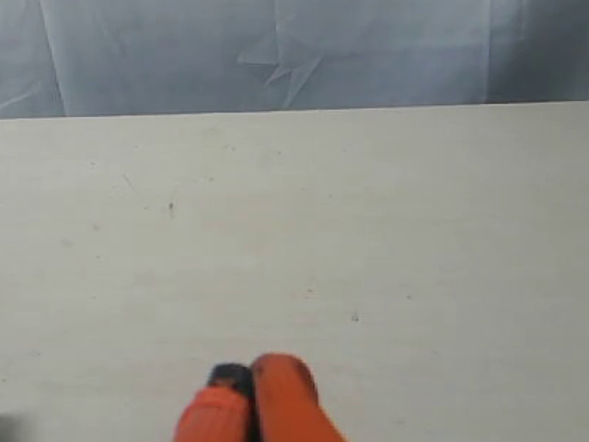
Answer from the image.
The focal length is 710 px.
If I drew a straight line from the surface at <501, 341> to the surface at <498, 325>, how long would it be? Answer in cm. 1.4
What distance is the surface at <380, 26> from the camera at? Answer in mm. 781
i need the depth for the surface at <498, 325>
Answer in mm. 441
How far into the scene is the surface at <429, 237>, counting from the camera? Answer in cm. 52.7
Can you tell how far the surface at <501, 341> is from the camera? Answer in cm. 42.9
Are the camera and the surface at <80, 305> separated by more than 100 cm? No
